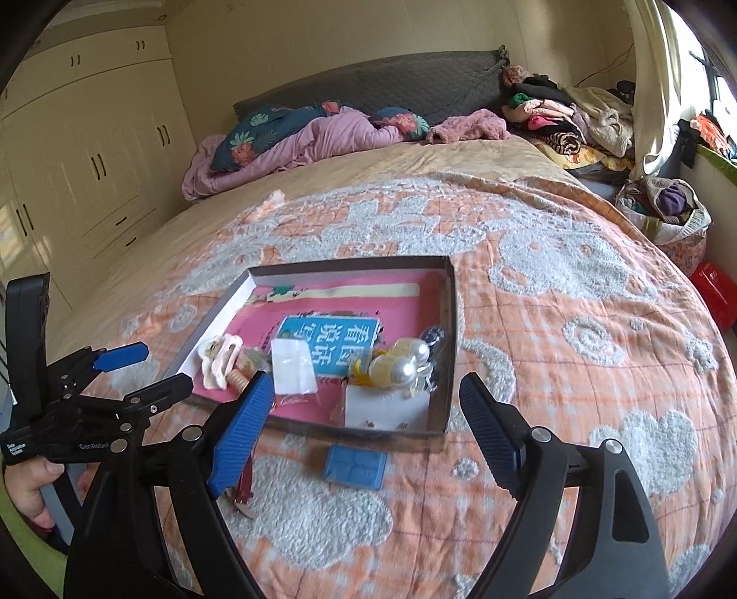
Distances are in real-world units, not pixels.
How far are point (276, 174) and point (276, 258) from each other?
109.9 cm

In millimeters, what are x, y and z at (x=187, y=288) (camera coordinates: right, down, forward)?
(-372, -30, 505)

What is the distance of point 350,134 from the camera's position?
128.7 centimetres

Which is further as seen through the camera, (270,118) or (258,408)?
(270,118)

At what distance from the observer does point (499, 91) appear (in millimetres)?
1337

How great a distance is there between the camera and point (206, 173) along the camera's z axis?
4.432ft

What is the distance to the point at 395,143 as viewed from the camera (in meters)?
1.316

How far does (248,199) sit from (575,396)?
46.94 inches

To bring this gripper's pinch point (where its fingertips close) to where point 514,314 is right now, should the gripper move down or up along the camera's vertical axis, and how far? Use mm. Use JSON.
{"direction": "up", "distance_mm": 23}

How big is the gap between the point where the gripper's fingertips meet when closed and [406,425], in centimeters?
9.4

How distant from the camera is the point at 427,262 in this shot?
34.5 cm

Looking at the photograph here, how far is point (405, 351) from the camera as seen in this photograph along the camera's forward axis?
7.94 inches

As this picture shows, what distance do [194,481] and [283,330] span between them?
287mm

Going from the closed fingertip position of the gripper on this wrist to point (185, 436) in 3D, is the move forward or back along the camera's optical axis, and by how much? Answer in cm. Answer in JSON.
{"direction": "back", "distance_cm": 6.1}

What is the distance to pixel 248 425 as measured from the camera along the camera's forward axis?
87 mm

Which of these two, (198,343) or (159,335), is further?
(159,335)

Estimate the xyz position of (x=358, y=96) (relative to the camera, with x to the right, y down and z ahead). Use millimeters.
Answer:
(-52, -1434, 1597)

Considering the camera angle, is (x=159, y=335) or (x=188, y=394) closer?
(x=188, y=394)

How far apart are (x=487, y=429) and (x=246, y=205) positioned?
109.1cm

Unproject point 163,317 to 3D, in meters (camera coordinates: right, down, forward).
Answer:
(-0.377, 0.028, 0.428)

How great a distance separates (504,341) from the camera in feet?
0.831

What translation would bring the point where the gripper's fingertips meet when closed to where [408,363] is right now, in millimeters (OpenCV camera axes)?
(28, 5, 61)

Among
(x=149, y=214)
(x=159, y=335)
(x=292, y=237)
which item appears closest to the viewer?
(x=159, y=335)

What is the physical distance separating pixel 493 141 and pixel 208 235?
125.0cm

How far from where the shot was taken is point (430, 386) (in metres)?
0.207

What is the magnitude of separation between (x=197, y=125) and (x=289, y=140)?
1.780 metres

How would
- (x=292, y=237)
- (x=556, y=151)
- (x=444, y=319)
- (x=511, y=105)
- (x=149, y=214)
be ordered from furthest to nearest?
(x=149, y=214), (x=511, y=105), (x=556, y=151), (x=292, y=237), (x=444, y=319)
